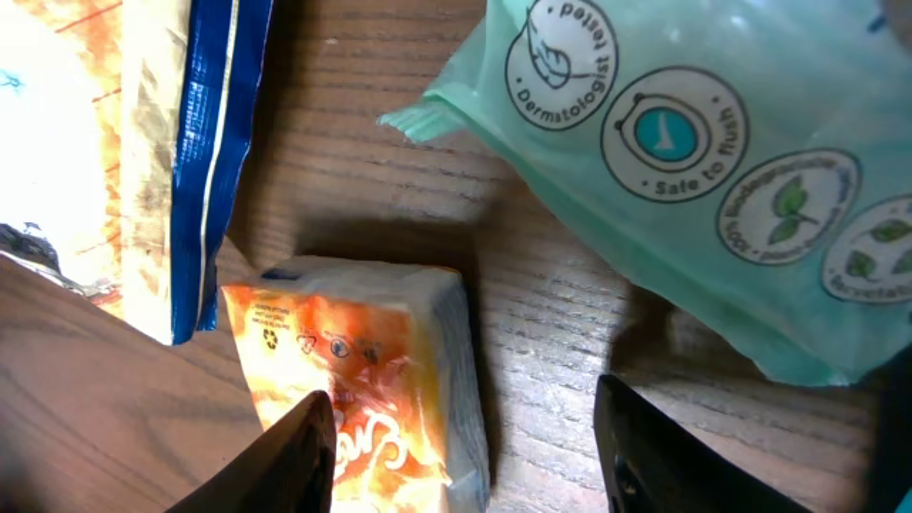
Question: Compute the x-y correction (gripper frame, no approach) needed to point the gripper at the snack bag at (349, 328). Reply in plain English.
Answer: Go 0.019 m to the left and 0.021 m up.

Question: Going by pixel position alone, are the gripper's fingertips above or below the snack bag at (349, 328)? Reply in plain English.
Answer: In the image, the gripper's fingertips are below the snack bag at (349, 328).

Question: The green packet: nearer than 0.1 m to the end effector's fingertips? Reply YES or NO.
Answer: YES

